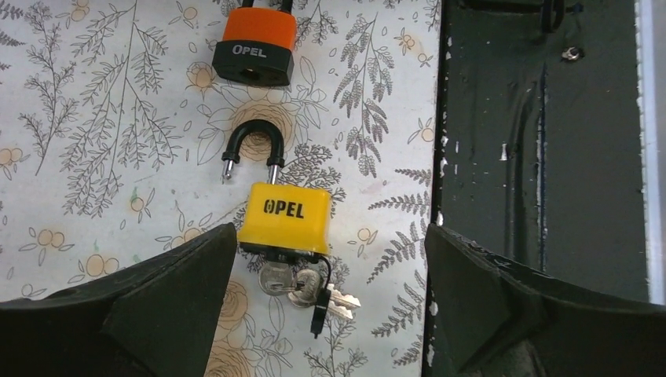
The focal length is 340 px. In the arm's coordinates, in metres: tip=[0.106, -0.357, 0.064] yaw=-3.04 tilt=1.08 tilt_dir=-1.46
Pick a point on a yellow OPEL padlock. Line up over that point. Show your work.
Yellow OPEL padlock: at (283, 233)
Where the gripper would land: (332, 241)
Offset right in the image ≈ -0.025 m
Offset up in the image ≈ 0.003 m
Image right, in the arm's axes = (cos(yaw), sin(yaw)) = (cos(-3.04), sin(-3.04)) = (-0.995, -0.101)
Image up, in the arm's axes = (-sin(yaw), cos(yaw)) = (0.101, -0.995)
Move = offset right × image right + offset up × image up = -0.025 × (-0.995, -0.101) + 0.003 × (0.101, -0.995) = (0.025, 0.000) m
Target = tip + move = (0.106, -0.357) + (0.025, 0.000) = (0.131, -0.357) m
Length of the move = √(0.025² + 0.000²) = 0.025 m
Already lined up (within 0.02 m)? 0.025 ≥ 0.02, so no
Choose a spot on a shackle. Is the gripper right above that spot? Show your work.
Shackle: at (253, 126)
Where the gripper would land: (332, 241)
Offset right in the image ≈ -0.047 m
Offset up in the image ≈ 0.068 m
Image right, in the arm's axes = (cos(yaw), sin(yaw)) = (cos(-3.04), sin(-3.04)) = (-0.995, -0.101)
Image up, in the arm's axes = (-sin(yaw), cos(yaw)) = (0.101, -0.995)
Move = offset right × image right + offset up × image up = -0.047 × (-0.995, -0.101) + 0.068 × (0.101, -0.995) = (0.054, -0.063) m
Target = tip + move = (0.106, -0.357) + (0.054, -0.063) = (0.160, -0.420) m
Length of the move = √(0.054² + (-0.063)²) = 0.083 m
Lined up (within 0.02 m)? 0.083 ≥ 0.02, so no
